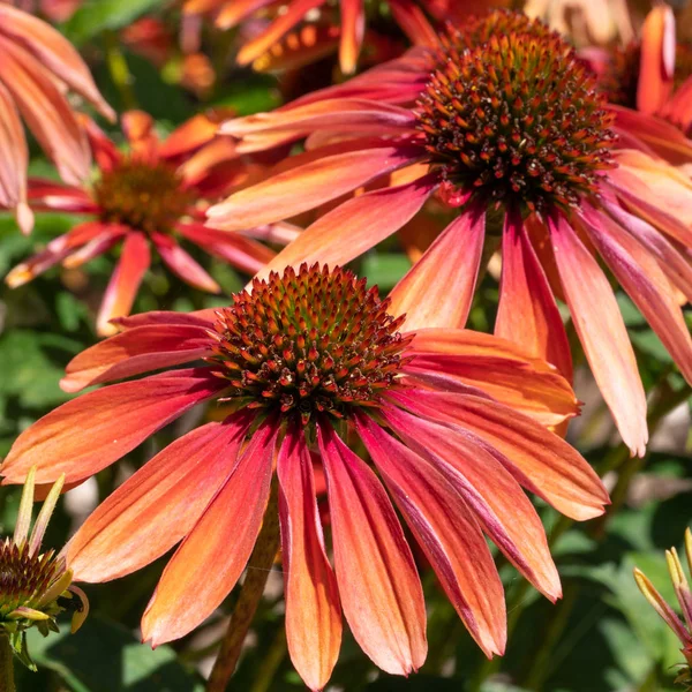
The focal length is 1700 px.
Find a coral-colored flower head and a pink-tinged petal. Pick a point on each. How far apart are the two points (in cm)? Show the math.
Coral-colored flower head: at (147, 210), depth ≈ 37.6 cm
Pink-tinged petal: at (307, 569), depth ≈ 24.4 cm
Difference across the image ≈ 7.3 cm
Depth difference = 37.6 − 24.4 = 13.2 cm
Total distance = √(difference across the image² + depth difference²) = √(7.3² + 13.2²) = 15.1 cm
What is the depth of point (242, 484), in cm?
24.9
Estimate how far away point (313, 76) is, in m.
0.418
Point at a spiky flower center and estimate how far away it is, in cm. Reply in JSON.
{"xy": [516, 117], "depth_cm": 29.8}
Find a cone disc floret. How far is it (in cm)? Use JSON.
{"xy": [308, 345], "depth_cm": 26.9}
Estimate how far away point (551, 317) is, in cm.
28.1
